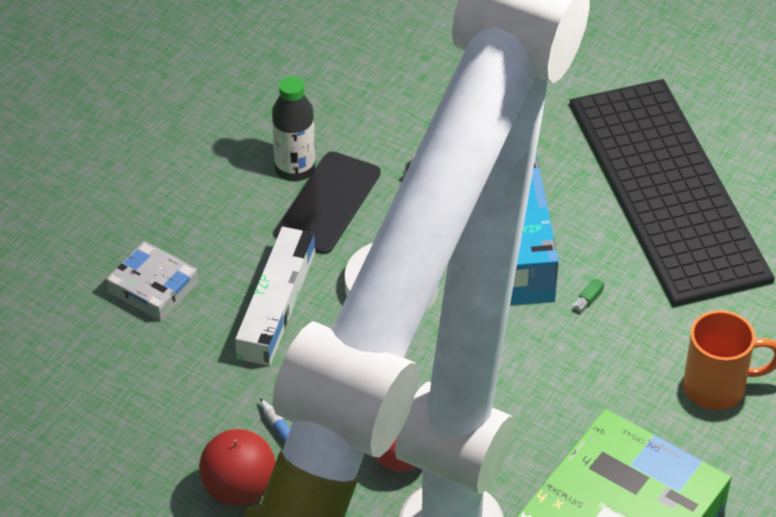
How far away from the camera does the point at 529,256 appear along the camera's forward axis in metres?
2.595

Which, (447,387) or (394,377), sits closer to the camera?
(394,377)

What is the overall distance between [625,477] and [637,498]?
0.031 meters

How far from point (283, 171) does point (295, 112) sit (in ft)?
0.335

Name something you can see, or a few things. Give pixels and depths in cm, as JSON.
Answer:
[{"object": "plug", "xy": [589, 295], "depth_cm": 263.5}, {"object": "box", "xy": [152, 280], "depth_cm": 263.3}]

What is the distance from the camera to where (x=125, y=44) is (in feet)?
9.653

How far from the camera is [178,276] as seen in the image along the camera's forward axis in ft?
8.653

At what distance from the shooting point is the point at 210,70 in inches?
114.55

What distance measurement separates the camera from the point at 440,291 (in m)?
2.658

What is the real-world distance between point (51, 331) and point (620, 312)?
673 millimetres

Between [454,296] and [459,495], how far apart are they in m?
0.267

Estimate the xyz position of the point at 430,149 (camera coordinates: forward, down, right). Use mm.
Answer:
(1911, -94, 37)

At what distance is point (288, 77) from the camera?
8.840ft

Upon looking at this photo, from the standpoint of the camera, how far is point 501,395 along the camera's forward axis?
255.3 centimetres

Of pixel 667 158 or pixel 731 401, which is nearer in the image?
pixel 731 401

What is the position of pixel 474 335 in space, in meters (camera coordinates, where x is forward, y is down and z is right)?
(2.156, 0.075, 0.084)

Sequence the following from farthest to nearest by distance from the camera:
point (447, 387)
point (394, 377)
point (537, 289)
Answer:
1. point (537, 289)
2. point (447, 387)
3. point (394, 377)

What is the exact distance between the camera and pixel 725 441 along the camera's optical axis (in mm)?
2510
